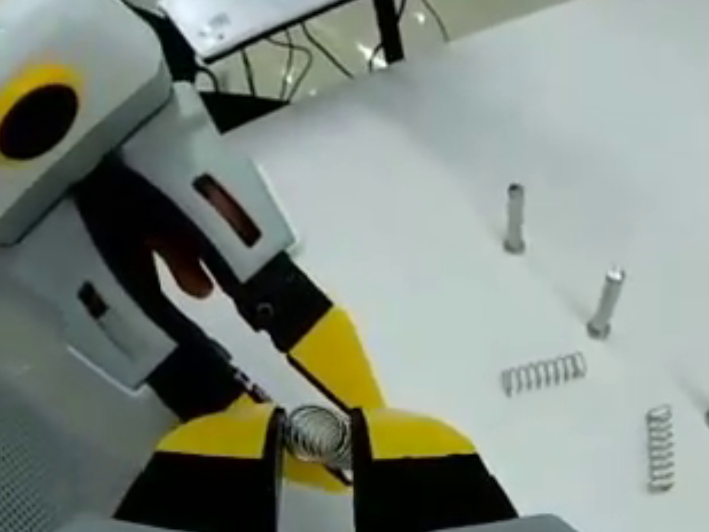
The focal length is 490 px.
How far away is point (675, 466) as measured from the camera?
0.22m

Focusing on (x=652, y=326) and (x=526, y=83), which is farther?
(x=526, y=83)

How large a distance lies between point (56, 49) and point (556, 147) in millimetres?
446

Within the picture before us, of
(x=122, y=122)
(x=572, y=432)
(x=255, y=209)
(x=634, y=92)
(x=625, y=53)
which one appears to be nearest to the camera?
(x=122, y=122)

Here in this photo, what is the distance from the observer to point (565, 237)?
35.8 centimetres

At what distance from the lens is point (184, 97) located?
137 mm

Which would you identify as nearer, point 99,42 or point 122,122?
point 99,42

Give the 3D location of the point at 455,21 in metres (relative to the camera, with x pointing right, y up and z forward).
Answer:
(0.658, 1.487, 2.695)

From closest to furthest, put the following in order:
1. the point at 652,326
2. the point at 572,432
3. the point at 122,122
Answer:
1. the point at 122,122
2. the point at 572,432
3. the point at 652,326

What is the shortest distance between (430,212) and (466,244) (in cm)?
4.9

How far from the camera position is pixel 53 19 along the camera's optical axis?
0.246ft

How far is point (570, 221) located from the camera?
1.207 ft

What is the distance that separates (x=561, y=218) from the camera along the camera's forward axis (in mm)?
373

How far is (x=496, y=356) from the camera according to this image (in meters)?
0.30

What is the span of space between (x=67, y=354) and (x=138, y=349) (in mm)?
185

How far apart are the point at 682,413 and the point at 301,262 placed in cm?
30.6

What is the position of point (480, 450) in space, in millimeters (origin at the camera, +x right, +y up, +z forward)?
(74, -109, 263)

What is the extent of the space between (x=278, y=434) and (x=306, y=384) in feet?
0.69

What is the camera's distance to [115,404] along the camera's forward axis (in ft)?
0.92

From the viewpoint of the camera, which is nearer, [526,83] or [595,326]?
[595,326]

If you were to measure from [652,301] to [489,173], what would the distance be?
0.19 m

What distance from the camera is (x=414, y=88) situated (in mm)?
564

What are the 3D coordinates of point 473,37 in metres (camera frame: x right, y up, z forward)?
(0.182, 0.327, 0.641)
